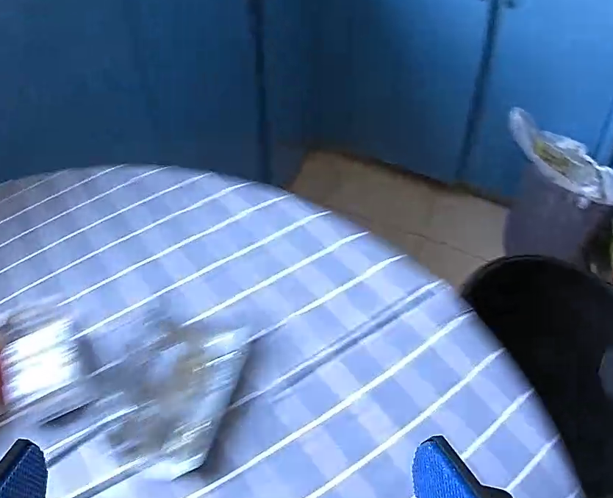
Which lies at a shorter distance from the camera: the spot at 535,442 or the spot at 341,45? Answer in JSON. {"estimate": "spot at 535,442"}
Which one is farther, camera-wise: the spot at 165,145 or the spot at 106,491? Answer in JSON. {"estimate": "spot at 165,145"}
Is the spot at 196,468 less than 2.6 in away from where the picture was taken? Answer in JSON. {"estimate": false}
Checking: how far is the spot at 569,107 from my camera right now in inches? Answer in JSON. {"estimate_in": 40}
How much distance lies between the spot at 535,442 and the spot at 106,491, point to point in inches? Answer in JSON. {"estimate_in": 8}
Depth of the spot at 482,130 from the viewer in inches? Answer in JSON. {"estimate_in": 47}
